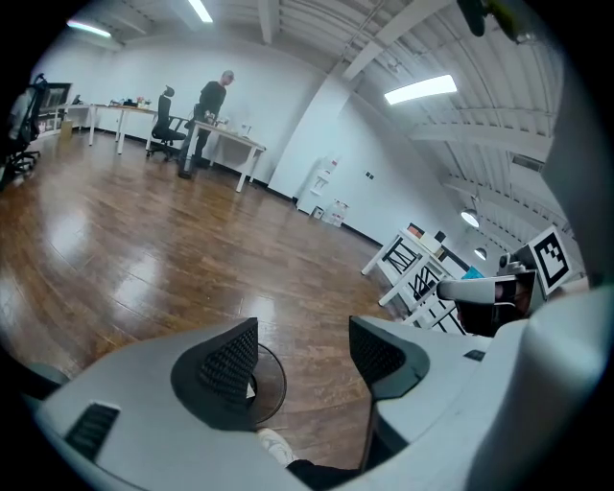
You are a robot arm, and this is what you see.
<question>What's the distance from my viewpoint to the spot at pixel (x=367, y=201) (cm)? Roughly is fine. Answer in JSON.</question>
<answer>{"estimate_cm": 311}</answer>
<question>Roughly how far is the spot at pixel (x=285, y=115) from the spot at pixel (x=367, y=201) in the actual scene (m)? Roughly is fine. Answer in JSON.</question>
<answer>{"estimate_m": 2.45}</answer>
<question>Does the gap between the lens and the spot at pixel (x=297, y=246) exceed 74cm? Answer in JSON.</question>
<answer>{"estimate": true}</answer>
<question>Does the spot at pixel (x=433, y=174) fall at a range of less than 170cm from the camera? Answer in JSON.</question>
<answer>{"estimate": false}</answer>
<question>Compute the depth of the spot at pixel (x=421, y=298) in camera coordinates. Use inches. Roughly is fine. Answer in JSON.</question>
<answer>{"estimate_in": 65}</answer>
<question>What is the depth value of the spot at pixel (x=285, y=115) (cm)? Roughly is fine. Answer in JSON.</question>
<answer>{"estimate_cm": 207}</answer>
